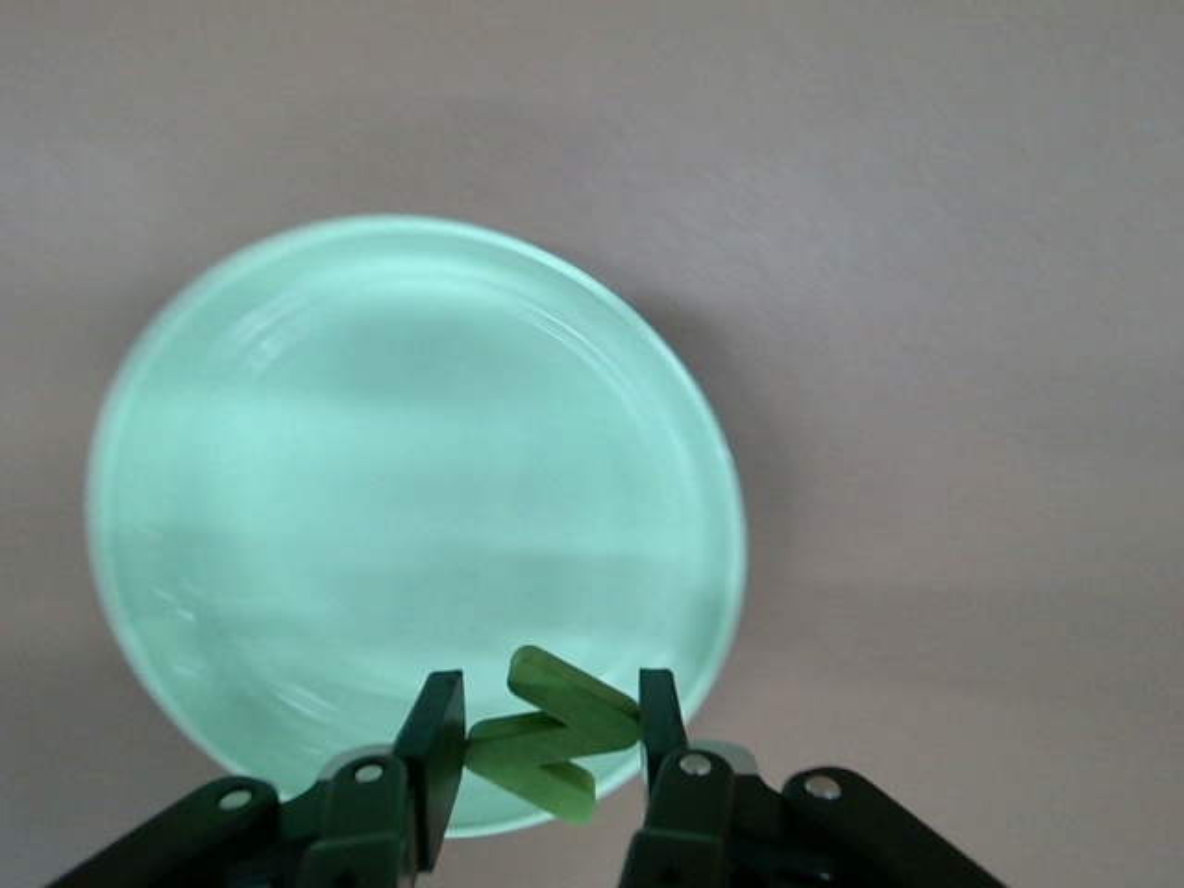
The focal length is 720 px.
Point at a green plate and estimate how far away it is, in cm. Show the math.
Position in the image: (396, 452)
Endpoints: (93, 553), (716, 424)
Apparent span = sqrt((716 - 93)^2 + (553 - 424)^2) = 636 px
True span ≈ 19.3 cm
Depth = focal length * true span / apparent span = 720 * 19.3 / 636 = 21.8 cm
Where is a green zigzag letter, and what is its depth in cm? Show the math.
Position in the image: (524, 753)
Endpoints: (519, 795), (587, 674)
Apparent span = sqrt((587 - 519)^2 + (795 - 674)^2) = 139 px
True span ≈ 3.1 cm
Depth = focal length * true span / apparent span = 720 * 3.1 / 139 = 16.1 cm
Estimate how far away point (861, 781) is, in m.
0.109
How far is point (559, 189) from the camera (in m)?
0.216
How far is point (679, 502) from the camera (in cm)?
22.8
